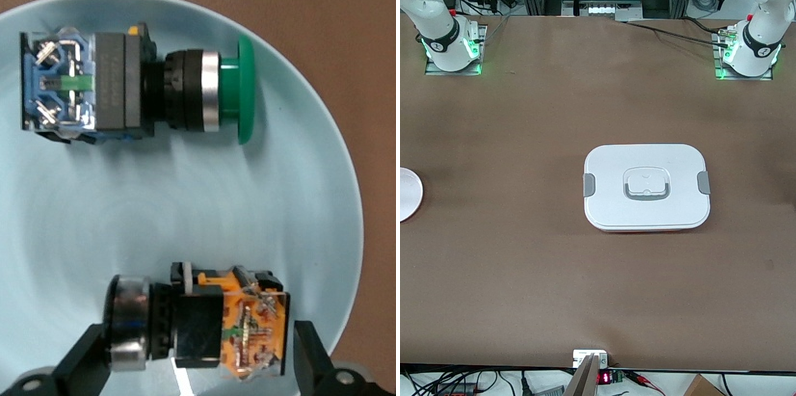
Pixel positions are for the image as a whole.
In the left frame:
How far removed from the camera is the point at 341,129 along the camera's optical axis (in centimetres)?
15.5

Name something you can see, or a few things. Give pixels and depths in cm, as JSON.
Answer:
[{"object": "light blue plate", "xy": [11, 247], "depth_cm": 16.0}, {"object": "orange switch", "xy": [204, 329], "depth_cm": 13.5}, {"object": "blue-and-green switch", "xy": [107, 84], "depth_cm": 12.4}]

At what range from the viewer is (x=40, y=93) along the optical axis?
12.7 centimetres

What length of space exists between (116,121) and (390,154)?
0.377 feet

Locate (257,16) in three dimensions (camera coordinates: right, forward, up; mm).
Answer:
(25, 151, 75)

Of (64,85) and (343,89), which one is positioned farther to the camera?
(343,89)

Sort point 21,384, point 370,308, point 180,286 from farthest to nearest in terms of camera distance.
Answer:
point 370,308 → point 180,286 → point 21,384

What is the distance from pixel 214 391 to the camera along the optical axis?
0.538ft

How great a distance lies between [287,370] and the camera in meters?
0.155

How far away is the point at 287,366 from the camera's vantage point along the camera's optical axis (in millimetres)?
156

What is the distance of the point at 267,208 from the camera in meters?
0.157

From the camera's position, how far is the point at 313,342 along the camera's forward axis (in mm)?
131

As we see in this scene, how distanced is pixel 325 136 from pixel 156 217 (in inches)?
2.98

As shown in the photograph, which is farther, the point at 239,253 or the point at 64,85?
the point at 239,253

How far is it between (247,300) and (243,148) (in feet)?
0.200

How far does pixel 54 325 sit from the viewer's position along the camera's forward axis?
16.4 cm

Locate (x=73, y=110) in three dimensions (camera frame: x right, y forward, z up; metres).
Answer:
(-0.041, 0.127, 0.029)

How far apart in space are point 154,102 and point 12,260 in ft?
0.297
